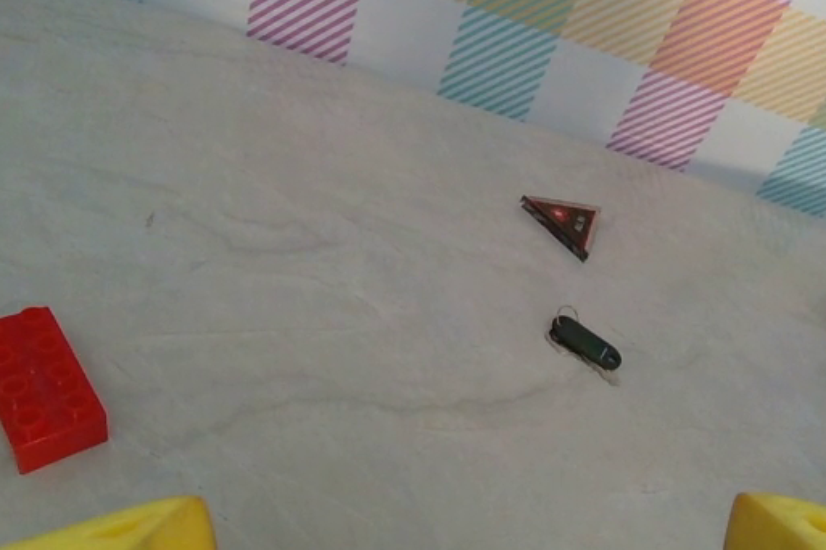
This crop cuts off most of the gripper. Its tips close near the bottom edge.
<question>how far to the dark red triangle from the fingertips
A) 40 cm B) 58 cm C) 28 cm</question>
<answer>A</answer>
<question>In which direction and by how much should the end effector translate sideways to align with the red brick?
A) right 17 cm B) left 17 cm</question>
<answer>B</answer>
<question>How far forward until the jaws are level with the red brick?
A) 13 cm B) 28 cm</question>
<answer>A</answer>
